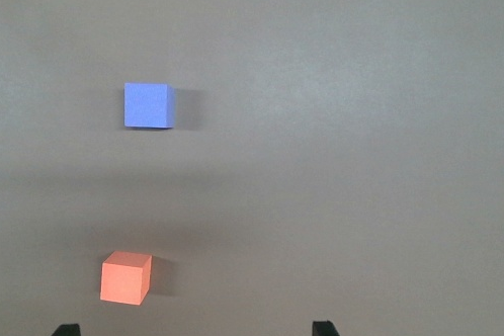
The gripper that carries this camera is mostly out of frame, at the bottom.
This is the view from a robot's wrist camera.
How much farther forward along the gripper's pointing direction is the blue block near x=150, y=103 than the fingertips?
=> 39.7 cm.
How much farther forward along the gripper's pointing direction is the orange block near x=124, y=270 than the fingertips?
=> 41.4 cm.
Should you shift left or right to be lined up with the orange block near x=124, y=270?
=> Left.
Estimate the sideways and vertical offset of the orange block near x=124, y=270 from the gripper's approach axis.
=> 13.3 cm left, then 11.5 cm down.
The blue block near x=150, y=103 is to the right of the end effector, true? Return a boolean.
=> False
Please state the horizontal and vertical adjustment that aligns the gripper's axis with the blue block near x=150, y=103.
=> 8.6 cm left, then 13.0 cm up.
